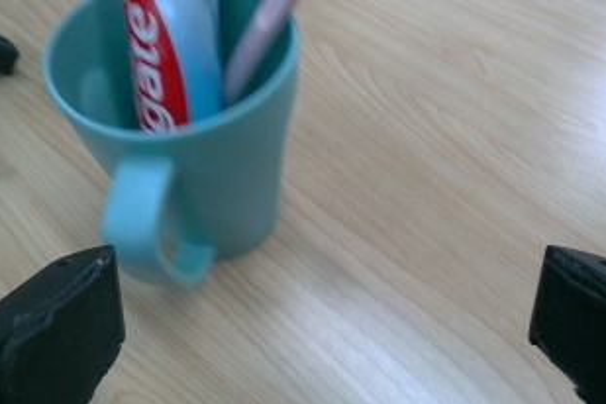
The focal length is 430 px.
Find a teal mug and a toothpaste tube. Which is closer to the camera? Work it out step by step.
Teal mug: pixel (191, 206), depth: about 16.4 cm
Toothpaste tube: pixel (171, 24), depth: about 13.9 cm
Comparison: 13.9 < 16.4
Closer: toothpaste tube
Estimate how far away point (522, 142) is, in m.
0.25
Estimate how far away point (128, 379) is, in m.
0.19
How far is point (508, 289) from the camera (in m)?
0.20
